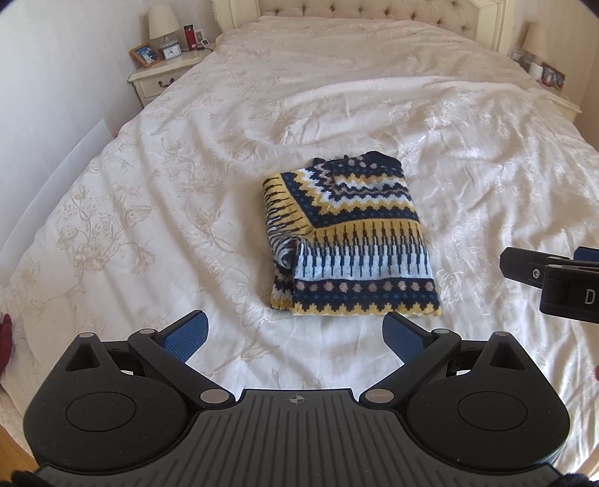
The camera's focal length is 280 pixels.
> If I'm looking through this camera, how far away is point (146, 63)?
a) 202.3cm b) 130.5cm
b
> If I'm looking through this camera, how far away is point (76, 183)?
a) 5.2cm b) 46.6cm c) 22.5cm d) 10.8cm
b
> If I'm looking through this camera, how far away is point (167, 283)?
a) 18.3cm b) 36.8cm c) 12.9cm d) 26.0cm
b
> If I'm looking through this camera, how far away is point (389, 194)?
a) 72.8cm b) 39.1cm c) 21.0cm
b
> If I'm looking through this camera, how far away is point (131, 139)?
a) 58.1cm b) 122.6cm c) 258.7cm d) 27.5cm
a
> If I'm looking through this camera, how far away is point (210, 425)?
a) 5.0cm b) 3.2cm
a
